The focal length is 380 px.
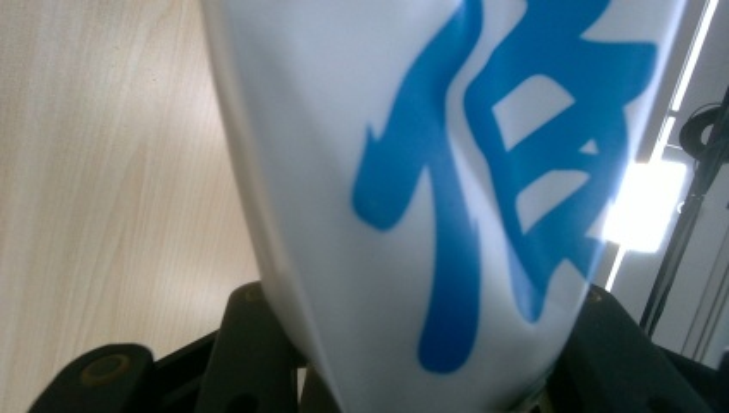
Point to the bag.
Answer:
(447, 172)

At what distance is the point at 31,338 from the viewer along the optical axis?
15.6 centimetres

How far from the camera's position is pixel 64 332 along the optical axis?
0.569 ft

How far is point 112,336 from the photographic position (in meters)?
0.210

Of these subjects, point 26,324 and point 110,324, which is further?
point 110,324

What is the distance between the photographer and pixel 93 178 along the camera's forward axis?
16.4 centimetres

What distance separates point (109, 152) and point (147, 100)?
0.033 metres

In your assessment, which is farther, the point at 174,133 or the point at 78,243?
the point at 174,133

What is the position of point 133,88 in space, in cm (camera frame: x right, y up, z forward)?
(-10.7, 5.5, 17.3)

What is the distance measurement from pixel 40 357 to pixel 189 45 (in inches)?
6.58

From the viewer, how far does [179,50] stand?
0.648ft

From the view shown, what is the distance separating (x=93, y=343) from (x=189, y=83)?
15.0cm

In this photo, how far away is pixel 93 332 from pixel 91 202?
0.245 ft

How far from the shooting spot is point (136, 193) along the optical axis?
19.6 centimetres

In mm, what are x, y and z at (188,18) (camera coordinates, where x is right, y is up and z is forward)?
(-93, 100, 196)

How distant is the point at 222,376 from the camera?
58 mm

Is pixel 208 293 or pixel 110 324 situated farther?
pixel 208 293

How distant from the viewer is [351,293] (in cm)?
6.1
